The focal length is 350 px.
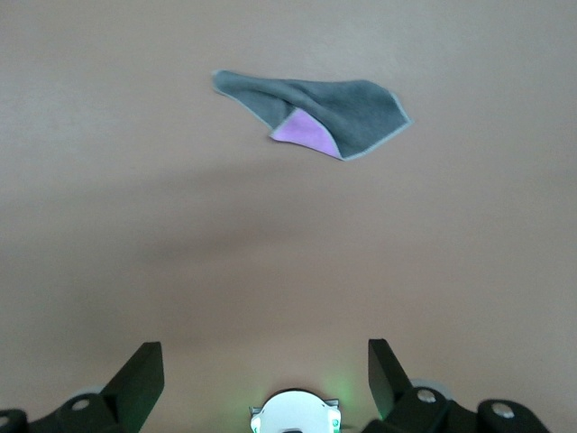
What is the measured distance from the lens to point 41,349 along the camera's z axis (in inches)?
27.12

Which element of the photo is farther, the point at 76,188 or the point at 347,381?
the point at 347,381

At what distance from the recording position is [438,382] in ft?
2.302

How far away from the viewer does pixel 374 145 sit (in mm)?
563

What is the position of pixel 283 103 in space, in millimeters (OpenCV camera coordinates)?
(-11, -178, 541)

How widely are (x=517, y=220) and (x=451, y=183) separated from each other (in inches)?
5.51

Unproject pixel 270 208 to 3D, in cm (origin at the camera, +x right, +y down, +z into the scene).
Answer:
(-3.5, -1.6, 59.7)

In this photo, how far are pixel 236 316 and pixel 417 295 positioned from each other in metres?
0.341

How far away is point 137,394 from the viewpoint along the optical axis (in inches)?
4.87

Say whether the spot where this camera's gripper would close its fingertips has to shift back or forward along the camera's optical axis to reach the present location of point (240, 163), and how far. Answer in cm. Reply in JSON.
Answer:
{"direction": "forward", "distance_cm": 41.1}

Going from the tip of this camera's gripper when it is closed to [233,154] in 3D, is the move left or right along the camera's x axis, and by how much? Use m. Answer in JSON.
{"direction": "left", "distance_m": 0.083}

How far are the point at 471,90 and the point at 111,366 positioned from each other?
831mm

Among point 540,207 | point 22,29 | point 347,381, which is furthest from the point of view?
point 347,381

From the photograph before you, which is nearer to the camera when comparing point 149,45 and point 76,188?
point 149,45

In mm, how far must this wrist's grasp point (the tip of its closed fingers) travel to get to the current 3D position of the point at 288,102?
447

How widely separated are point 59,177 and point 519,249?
80.7 cm

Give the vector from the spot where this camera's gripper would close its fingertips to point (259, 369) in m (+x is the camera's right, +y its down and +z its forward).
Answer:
(-0.052, 0.244, 0.534)

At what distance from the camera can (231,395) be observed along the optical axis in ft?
2.356

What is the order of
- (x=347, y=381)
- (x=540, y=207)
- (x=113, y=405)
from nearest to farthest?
(x=113, y=405), (x=540, y=207), (x=347, y=381)

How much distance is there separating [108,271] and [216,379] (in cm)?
30.2

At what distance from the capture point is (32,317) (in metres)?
0.667

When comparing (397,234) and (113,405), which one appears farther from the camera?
(397,234)

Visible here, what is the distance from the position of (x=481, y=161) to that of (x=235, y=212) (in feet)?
1.369

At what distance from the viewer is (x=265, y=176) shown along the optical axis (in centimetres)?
58.0

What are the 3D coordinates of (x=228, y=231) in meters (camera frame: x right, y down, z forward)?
(-0.108, 0.023, 0.610)

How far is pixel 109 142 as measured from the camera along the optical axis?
0.566m

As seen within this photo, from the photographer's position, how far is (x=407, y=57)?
52.3 centimetres
